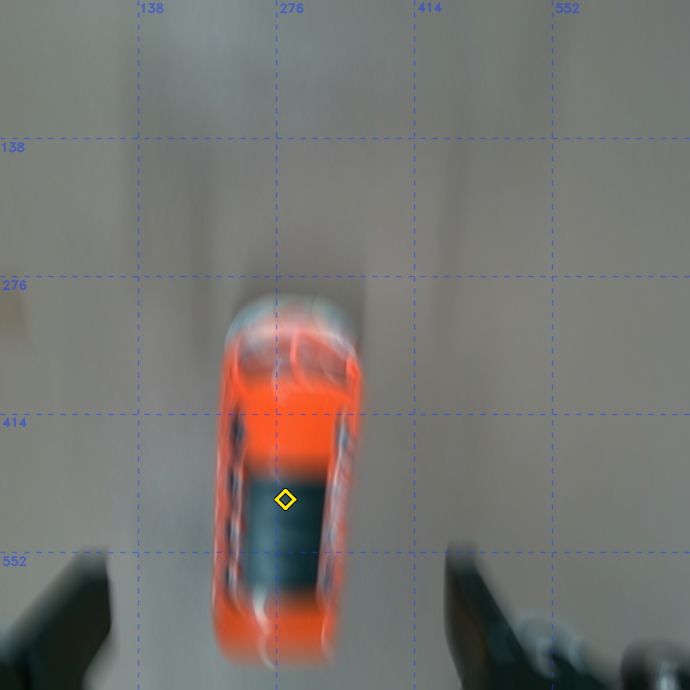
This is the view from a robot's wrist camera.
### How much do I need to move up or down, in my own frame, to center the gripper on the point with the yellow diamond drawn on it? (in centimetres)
up: 1.4 cm

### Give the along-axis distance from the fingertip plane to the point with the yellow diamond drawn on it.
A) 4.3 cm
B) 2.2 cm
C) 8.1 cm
B

